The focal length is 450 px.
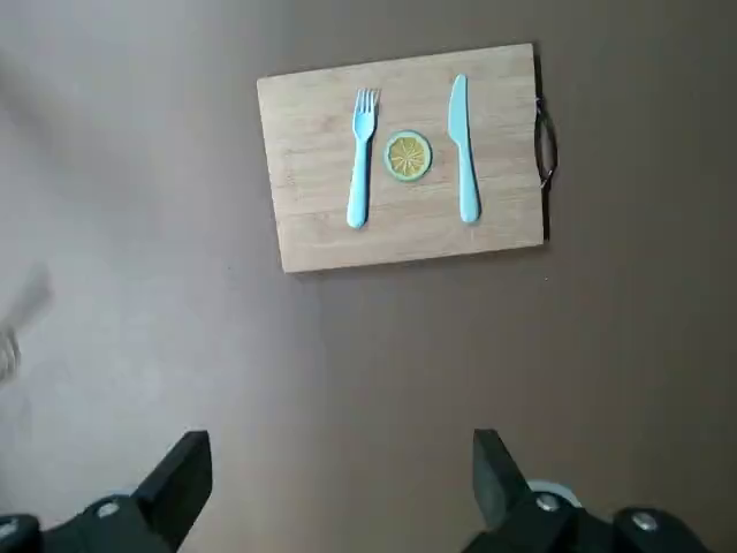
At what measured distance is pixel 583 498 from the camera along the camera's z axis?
626 mm

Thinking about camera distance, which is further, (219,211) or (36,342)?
(36,342)

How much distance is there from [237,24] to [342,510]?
0.670 m

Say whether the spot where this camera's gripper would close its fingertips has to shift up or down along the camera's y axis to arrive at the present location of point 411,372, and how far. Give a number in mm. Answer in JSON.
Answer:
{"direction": "down", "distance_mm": 73}

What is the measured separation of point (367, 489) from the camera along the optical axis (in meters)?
0.639

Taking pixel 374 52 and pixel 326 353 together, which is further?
pixel 326 353

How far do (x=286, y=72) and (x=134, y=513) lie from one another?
55.2cm

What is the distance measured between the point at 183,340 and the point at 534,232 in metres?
0.491

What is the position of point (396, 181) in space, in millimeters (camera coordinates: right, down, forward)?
(33, -121, 555)

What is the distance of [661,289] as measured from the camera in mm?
573

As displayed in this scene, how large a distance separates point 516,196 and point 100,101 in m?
0.543

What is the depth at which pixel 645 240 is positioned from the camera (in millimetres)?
564

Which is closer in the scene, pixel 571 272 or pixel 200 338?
pixel 571 272

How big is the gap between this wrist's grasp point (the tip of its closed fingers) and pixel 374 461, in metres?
0.518

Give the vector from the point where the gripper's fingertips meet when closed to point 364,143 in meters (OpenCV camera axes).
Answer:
(0.002, -0.221, 0.392)

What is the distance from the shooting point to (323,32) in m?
0.542

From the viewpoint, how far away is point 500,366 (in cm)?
60.0

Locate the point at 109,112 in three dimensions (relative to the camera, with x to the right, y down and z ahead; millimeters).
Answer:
(-334, -214, 568)

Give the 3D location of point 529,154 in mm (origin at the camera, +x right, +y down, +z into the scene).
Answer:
(196, -152, 547)

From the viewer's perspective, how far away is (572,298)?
1.904 feet

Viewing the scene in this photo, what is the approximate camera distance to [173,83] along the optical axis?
1.835 ft

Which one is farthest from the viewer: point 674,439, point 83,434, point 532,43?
point 83,434

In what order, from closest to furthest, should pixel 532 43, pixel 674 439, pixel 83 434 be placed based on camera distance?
1. pixel 532 43
2. pixel 674 439
3. pixel 83 434

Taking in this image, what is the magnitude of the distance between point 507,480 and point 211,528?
2.283 feet

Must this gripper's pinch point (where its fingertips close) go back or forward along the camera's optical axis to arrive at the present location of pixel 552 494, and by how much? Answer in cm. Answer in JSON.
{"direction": "back", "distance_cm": 5.8}

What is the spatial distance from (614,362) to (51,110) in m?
0.809

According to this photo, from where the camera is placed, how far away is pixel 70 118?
57.2 cm
